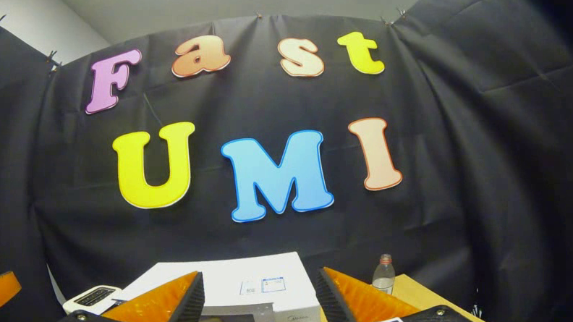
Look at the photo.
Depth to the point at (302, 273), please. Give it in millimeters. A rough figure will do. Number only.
441
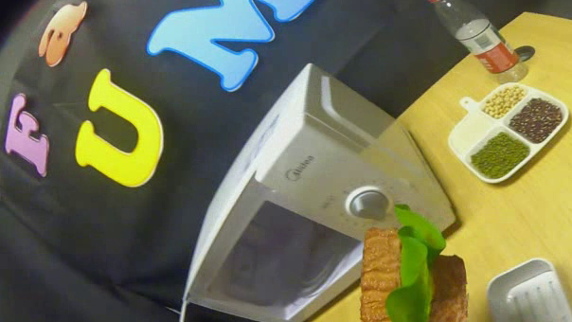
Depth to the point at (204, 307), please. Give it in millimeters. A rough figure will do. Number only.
454
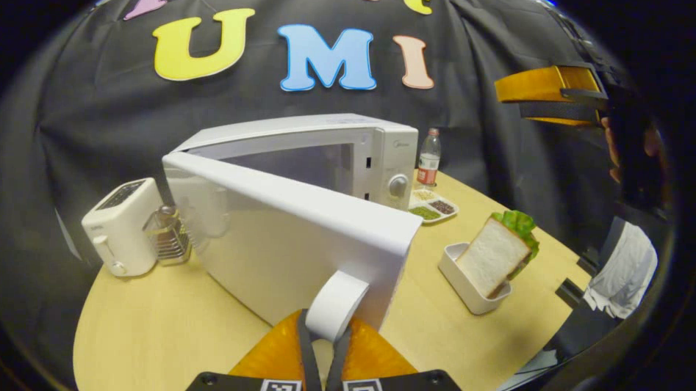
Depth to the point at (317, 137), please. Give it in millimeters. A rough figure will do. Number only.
381
